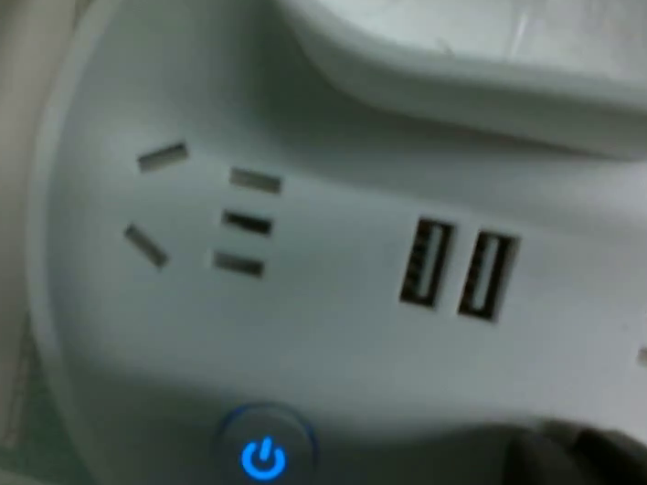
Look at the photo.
Distance of the point at column 639, row 427 from the lens? 12.4 cm
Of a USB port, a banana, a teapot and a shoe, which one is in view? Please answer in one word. Port
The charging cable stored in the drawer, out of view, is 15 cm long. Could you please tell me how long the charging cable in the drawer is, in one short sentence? The charging cable in the drawer is 15 cm long.
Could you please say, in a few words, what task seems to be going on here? Possibly using a power outlet
How far from the camera would you say the glowing symbol at pixel column 265, row 459 is? 12.5 cm
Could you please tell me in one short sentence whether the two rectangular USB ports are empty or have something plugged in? Both USB ports are empty.
